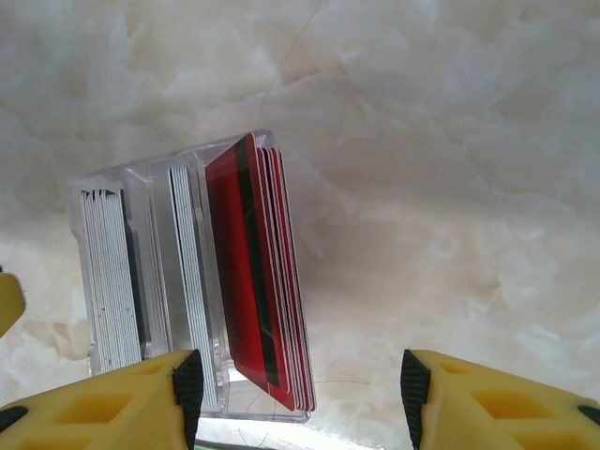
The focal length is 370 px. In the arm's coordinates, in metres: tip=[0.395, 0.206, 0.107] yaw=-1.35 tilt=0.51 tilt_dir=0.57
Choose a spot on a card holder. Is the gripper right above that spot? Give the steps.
Card holder: pixel (184, 234)
Spot straight below the gripper: (336, 303)
Offset right in the picture ~ -0.051 m
Offset up in the picture ~ 0.034 m
Picture right, in the arm's axes = (cos(yaw), sin(yaw)) = (cos(-1.35), sin(-1.35)) = (0.219, -0.976)
Picture up, in the arm's axes = (-sin(yaw), cos(yaw)) = (0.976, 0.219)
Move = offset right * picture right + offset up * picture up = -0.051 * (0.219, -0.976) + 0.034 * (0.976, 0.219) = (0.022, 0.057) m
Target = tip + move = (0.395, 0.206) + (0.022, 0.057) = (0.417, 0.263) m
Length of the move = sqrt(0.022**2 + 0.057**2) = 0.061 m
Lined up (within 0.02 m)? 0.061 >= 0.02, so no
